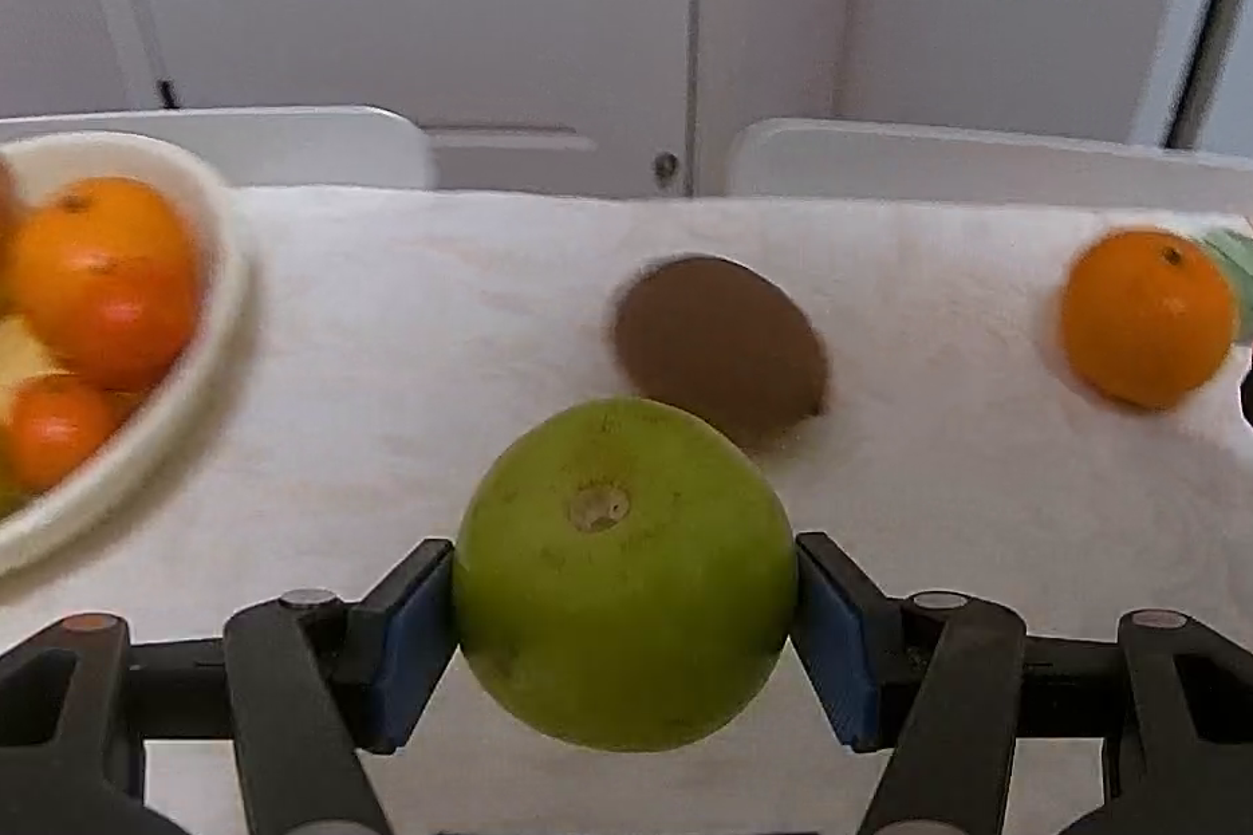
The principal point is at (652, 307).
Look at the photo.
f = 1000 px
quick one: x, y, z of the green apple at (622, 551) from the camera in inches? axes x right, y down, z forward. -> 0.0, 1.1, 4.9
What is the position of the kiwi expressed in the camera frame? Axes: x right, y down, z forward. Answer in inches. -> 0.8, 0.0, 10.2
